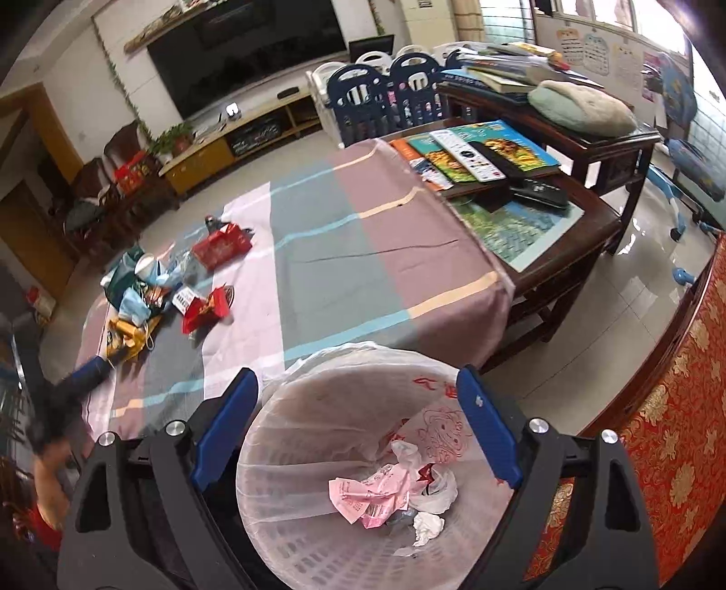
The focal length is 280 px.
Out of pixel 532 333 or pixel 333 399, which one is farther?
pixel 532 333

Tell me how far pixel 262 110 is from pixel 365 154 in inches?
76.43

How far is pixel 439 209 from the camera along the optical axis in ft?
1.28

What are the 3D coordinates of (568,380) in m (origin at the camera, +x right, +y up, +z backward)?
(0.572, -0.235, -0.582)

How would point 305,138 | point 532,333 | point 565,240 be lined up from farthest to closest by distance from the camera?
1. point 305,138
2. point 532,333
3. point 565,240

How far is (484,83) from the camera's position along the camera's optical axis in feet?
1.58

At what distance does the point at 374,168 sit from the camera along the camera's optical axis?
525mm

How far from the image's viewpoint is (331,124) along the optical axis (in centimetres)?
155.9

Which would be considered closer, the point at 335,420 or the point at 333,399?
the point at 333,399

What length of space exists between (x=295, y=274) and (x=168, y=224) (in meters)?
2.24

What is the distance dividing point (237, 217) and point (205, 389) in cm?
39.0

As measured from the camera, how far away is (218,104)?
188.1 centimetres

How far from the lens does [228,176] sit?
2.07 metres

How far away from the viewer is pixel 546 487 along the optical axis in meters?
0.04

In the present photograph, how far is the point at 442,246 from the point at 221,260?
1.247 ft

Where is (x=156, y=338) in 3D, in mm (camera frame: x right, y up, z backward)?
(-367, -80, -403)

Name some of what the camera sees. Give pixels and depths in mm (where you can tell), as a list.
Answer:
- dark wooden side table (595, 226): 316 mm
- low yellow-fronted cabinet (236, 135): 1893 mm
- large dark television (245, 49)

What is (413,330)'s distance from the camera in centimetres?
29.9
